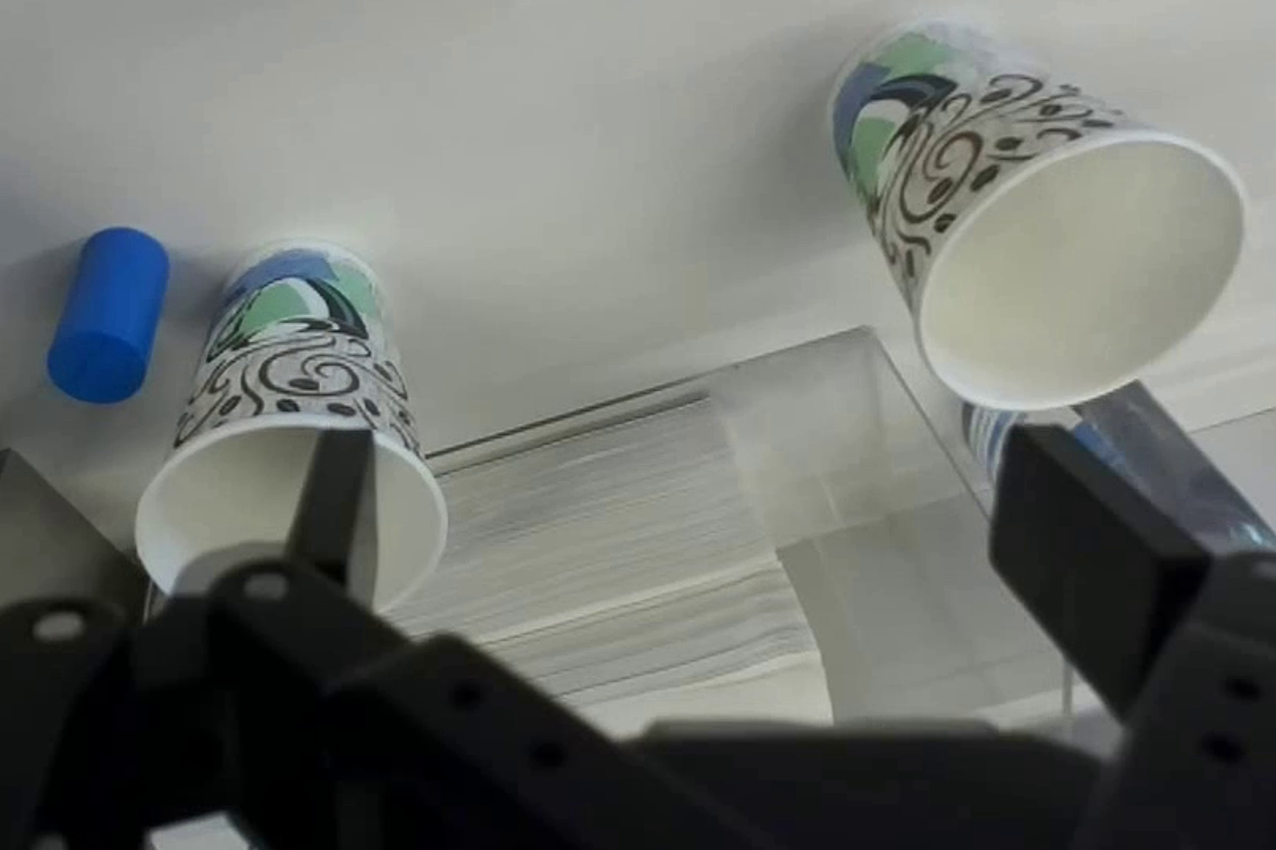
From the camera's view, which way should the cup not be slid if it is meant to get closer to the blue cylinder near (97, 361) sideways: right or left?
right

Would the claim 'the cup sits to the left of the blue cylinder near (97, 361) from the camera's view' be accurate?
no

With y measured upward from the image's bottom edge, which of the cup or the blue cylinder near (97, 361) comes first when sorting by y descending?
the cup

If y counts upward from the bottom of the image, does min(y of the cup, y of the blue cylinder near (97, 361)) equal the y of the cup?
no

